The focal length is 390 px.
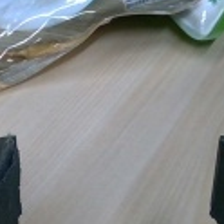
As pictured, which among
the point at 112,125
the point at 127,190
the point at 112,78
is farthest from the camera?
the point at 112,78

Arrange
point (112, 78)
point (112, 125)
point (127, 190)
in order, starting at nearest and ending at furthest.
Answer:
point (127, 190), point (112, 125), point (112, 78)

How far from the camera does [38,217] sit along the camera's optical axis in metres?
0.168

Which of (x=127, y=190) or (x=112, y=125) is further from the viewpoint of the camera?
(x=112, y=125)

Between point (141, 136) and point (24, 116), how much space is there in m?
0.062

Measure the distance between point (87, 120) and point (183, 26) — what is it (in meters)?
0.085

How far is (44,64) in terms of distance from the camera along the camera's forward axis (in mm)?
224

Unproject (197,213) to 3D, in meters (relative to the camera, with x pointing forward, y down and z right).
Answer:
(0.174, 0.045, 0.038)

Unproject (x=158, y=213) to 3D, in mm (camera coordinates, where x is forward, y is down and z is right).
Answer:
(173, 45, 20)

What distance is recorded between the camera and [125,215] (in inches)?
6.75

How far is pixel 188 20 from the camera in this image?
0.791 feet

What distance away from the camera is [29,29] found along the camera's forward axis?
0.223m

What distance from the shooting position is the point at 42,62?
0.224 metres

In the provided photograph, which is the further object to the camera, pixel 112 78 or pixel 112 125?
pixel 112 78

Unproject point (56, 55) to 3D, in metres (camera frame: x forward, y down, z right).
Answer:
(0.224, -0.032, -0.032)

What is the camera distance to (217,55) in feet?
0.791

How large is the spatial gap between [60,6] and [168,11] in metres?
0.062

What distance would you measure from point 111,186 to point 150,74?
0.251ft

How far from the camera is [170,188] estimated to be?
18.2 cm

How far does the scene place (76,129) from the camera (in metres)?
0.200

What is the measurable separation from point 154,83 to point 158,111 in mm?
20

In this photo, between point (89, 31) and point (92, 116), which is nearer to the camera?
point (92, 116)

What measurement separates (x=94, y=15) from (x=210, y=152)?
0.100 metres
